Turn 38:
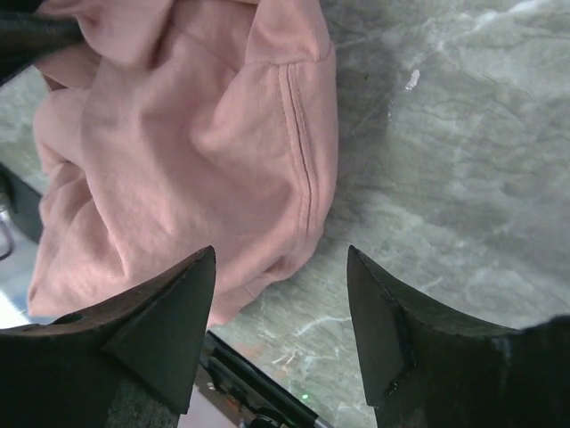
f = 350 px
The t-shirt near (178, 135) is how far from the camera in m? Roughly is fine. 0.16
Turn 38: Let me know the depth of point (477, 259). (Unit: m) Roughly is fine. 0.17
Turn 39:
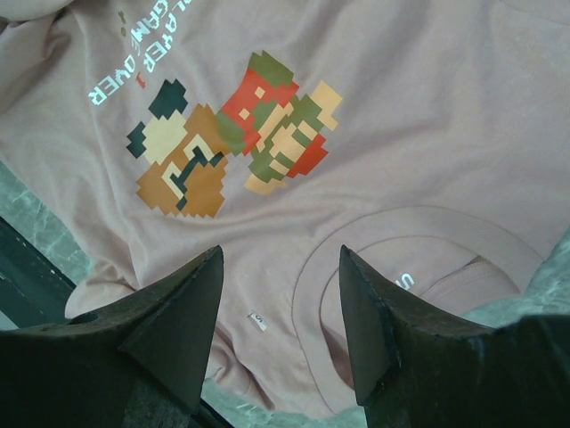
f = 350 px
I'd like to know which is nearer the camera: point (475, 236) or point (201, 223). point (475, 236)
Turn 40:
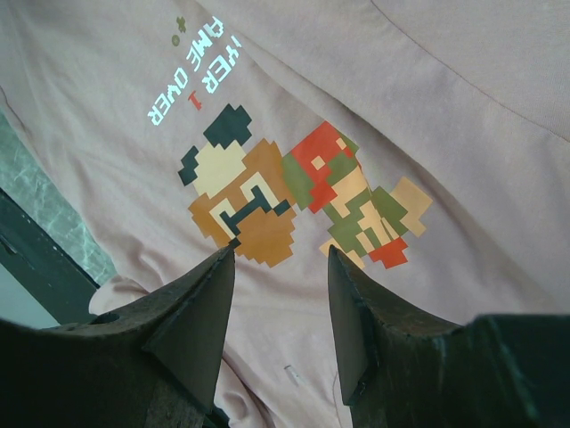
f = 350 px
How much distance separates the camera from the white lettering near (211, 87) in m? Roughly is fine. 0.25
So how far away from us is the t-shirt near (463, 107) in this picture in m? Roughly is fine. 0.18
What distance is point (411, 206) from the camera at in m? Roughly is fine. 0.21
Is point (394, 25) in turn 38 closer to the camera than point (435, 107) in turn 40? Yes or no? yes
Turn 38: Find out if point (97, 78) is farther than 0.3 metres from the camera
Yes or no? no
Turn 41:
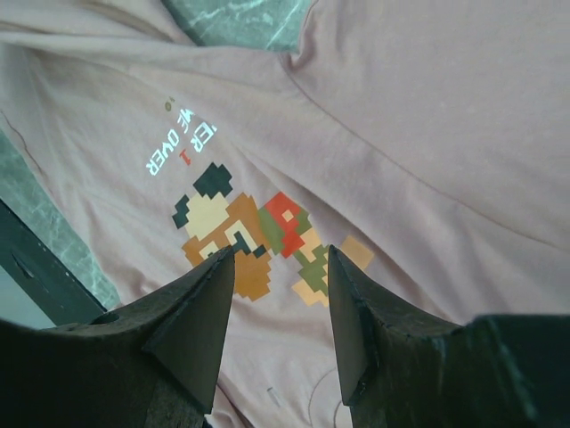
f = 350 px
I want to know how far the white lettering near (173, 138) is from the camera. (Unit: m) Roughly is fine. 0.30
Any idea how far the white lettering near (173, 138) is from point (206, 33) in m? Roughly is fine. 0.09
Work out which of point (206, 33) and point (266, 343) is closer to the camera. point (206, 33)
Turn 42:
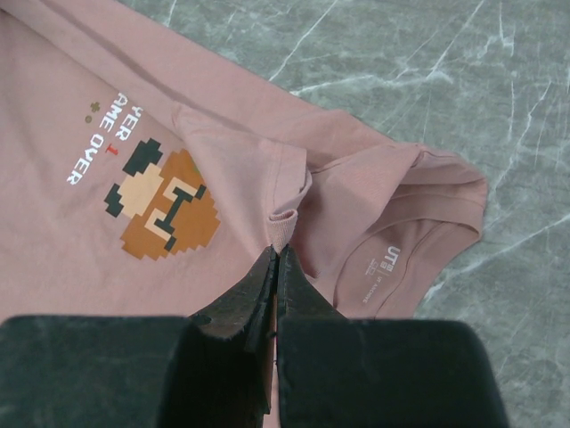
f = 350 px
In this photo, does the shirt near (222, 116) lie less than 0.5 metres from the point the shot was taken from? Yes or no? yes
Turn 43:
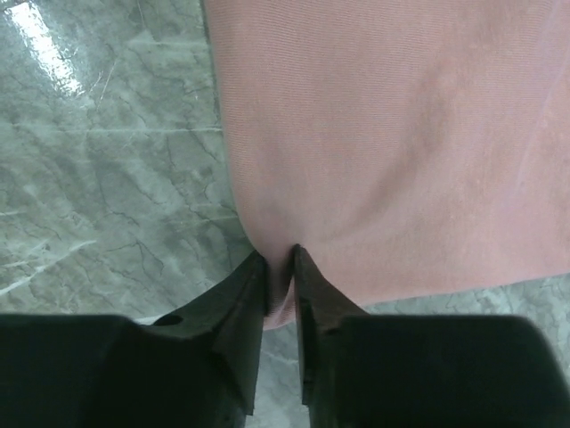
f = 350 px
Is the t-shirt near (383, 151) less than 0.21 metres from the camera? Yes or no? yes
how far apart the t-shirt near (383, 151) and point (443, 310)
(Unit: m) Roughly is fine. 0.10
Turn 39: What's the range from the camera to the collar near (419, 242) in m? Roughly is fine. 0.25
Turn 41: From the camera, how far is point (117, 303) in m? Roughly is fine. 0.42
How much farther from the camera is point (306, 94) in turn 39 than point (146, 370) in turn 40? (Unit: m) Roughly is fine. 0.19
